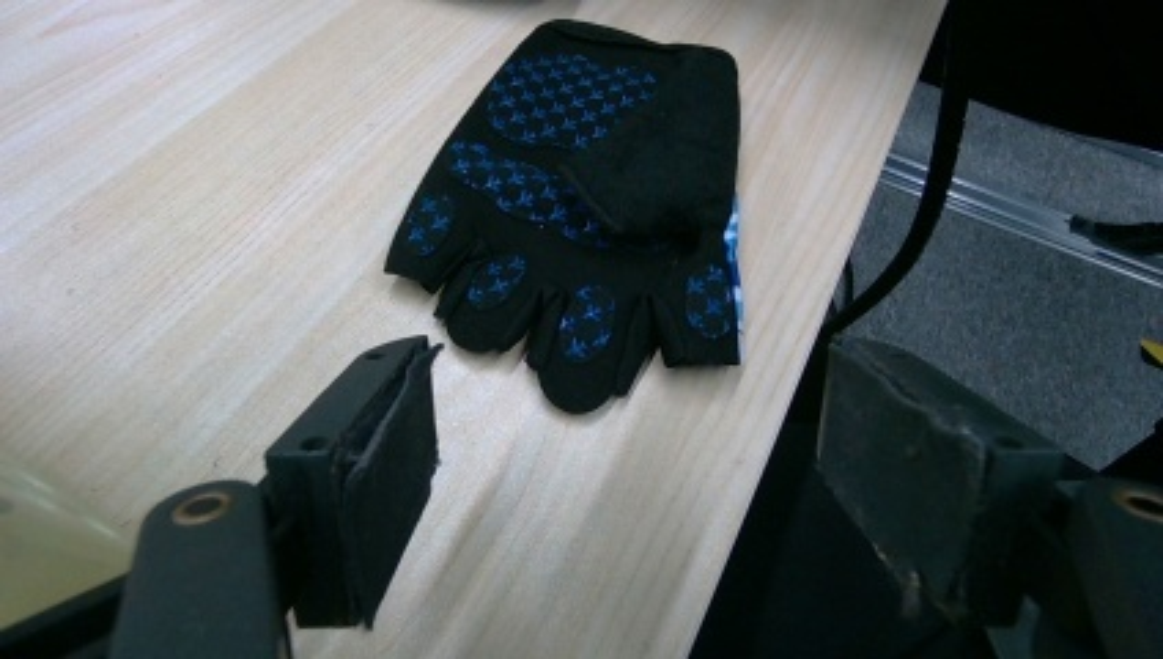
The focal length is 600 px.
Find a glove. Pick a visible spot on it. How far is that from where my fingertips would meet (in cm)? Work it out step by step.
Where the fingertips would meet: at (632, 369), depth ~ 11.4 cm
Glove: at (563, 226), depth ~ 15.9 cm
Ahead = object depth - fingertip depth = 15.9 - 11.4 = 4.5 cm
Right of the fingertips ~ -1.4 cm
Down from the fingertips ~ -3.5 cm
Straight-line distance = sqrt(ahead**2 + right**2 + down**2) = sqrt(4.5**2 + (-1.4)**2 + (-3.5)**2) = 5.9 cm
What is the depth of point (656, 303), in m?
0.14
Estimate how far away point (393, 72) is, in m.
0.20
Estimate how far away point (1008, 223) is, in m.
1.14
